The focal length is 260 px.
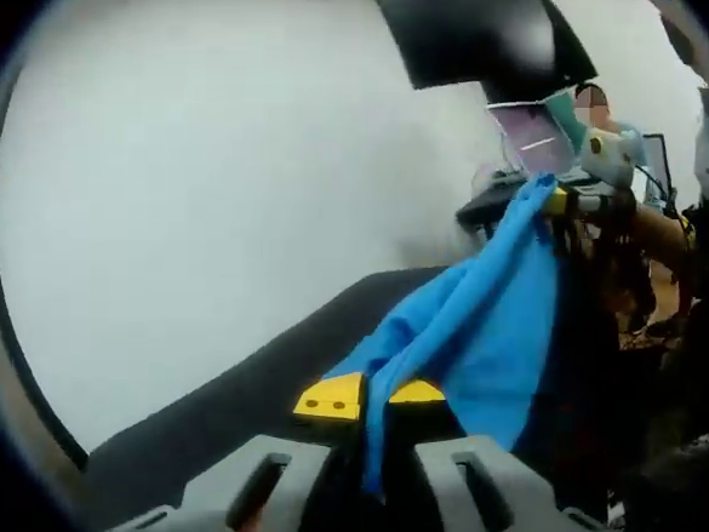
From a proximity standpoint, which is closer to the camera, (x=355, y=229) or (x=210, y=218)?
(x=210, y=218)

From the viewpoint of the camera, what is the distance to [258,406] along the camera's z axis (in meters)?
0.390

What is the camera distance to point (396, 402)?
8.4 centimetres

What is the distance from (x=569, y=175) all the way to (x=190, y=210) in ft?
2.683

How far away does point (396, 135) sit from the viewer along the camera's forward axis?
1.068m

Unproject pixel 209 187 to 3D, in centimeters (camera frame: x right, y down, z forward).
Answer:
(-41.5, -21.9, 62.1)

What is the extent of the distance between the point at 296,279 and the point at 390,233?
1.438 feet

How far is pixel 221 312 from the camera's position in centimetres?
63.0

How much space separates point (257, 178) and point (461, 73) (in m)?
0.621

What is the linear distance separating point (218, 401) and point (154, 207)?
515mm

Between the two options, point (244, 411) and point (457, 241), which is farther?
point (457, 241)

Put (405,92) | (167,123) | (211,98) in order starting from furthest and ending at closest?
(405,92)
(211,98)
(167,123)

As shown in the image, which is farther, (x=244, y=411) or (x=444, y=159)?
(x=444, y=159)

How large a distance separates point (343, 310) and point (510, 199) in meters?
0.989

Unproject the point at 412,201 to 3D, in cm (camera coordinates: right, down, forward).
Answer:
(25.8, -28.6, 110.0)

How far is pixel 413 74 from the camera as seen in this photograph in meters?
0.386

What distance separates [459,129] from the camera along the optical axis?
1420mm

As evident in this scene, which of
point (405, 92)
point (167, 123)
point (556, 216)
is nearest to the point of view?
point (556, 216)

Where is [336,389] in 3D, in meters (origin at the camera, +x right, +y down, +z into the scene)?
(-0.008, 0.049, 0.094)

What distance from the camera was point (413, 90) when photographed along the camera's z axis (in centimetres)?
117.8

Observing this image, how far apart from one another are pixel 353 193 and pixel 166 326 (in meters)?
0.754

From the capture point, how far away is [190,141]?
0.581 meters

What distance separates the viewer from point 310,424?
71mm
